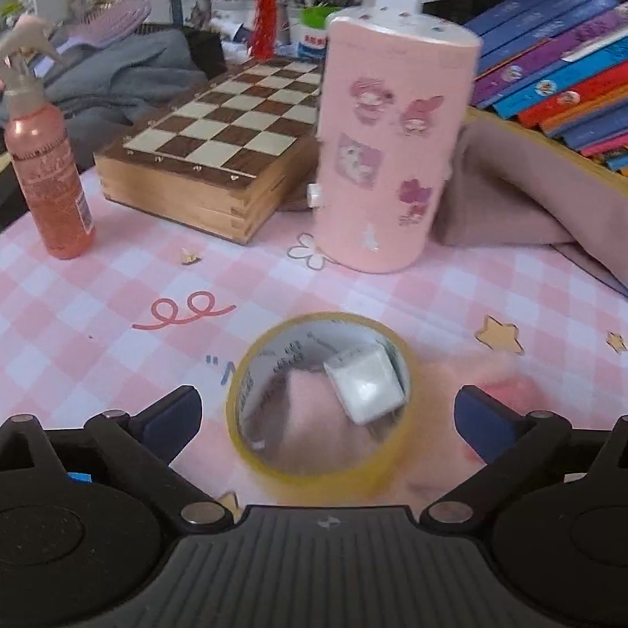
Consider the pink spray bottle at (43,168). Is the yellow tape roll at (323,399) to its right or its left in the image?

right

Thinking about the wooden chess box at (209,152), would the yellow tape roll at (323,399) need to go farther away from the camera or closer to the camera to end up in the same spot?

farther

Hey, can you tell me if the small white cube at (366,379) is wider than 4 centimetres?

nope

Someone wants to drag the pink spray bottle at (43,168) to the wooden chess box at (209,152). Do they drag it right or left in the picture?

right

